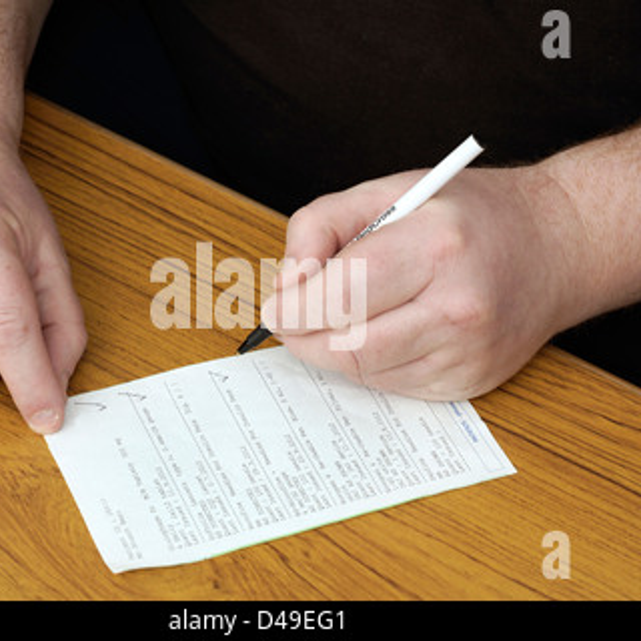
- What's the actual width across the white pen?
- 0.7 centimeters.
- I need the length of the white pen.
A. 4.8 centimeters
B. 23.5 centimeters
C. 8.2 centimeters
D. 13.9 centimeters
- D. 13.9 centimeters
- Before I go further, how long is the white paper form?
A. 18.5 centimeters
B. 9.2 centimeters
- A. 18.5 centimeters
